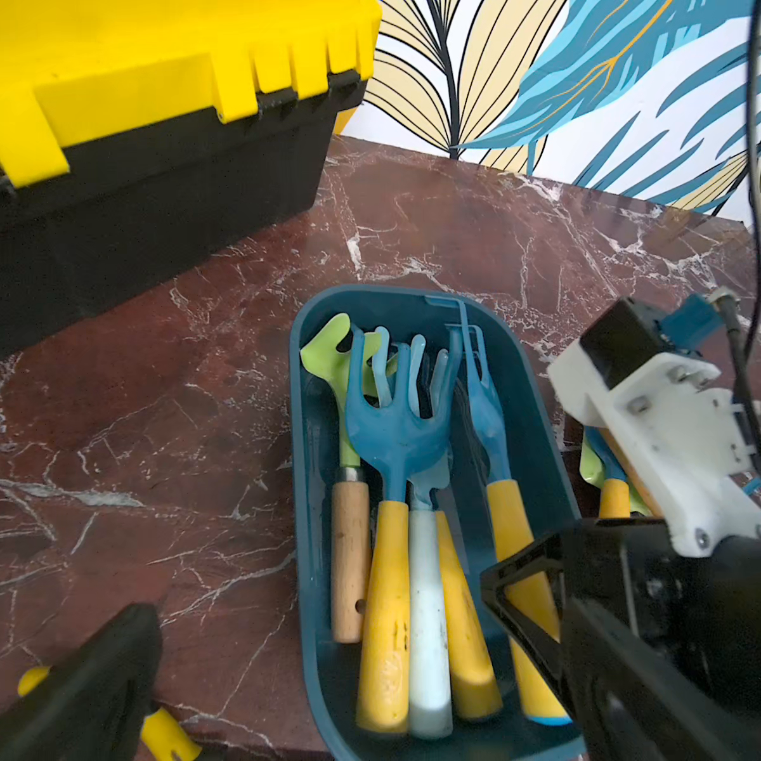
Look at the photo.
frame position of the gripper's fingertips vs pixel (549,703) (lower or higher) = higher
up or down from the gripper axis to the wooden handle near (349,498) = down
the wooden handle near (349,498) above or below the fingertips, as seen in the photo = above
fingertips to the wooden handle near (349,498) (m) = 0.160
